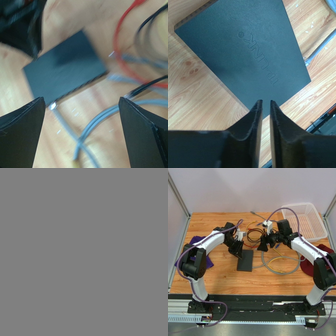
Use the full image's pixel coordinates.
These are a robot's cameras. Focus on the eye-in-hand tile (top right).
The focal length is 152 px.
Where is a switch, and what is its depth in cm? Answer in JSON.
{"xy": [245, 52], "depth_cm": 16.1}
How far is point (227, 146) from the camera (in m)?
0.038
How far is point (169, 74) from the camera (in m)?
0.161
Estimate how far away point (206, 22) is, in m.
0.130
